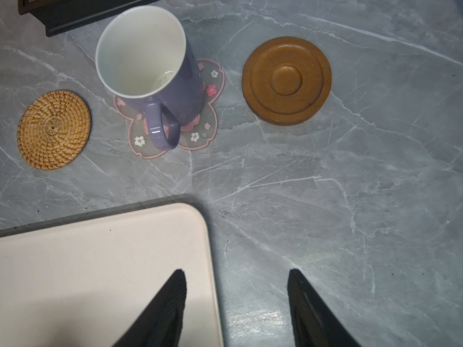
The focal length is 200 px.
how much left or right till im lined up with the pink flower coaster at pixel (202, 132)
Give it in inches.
1.6 to the left
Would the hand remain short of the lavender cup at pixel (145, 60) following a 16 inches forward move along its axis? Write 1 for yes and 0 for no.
0
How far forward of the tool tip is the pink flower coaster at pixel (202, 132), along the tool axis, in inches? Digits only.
7.2
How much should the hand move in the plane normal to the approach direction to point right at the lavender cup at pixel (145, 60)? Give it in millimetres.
102 to the left, 90 up
